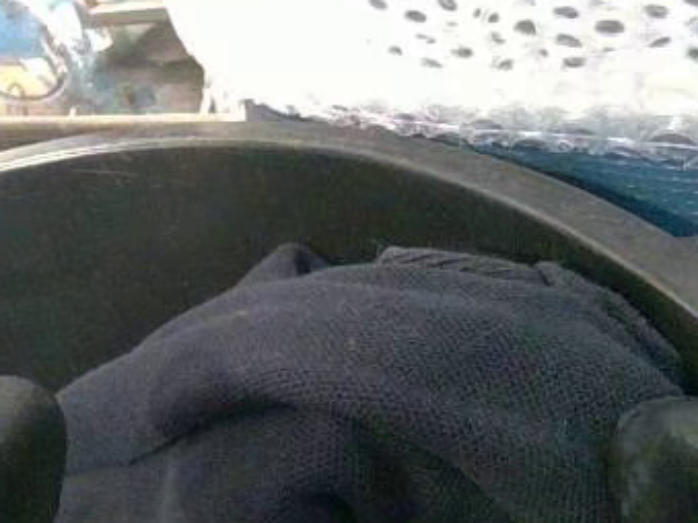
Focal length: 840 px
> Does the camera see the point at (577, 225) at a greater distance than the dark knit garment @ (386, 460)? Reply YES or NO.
YES
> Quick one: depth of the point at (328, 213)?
20.1 cm from the camera.
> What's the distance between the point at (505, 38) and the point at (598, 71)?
About 1.8 cm apart.
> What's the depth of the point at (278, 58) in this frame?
It's about 20.3 cm away.
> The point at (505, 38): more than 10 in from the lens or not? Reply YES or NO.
NO
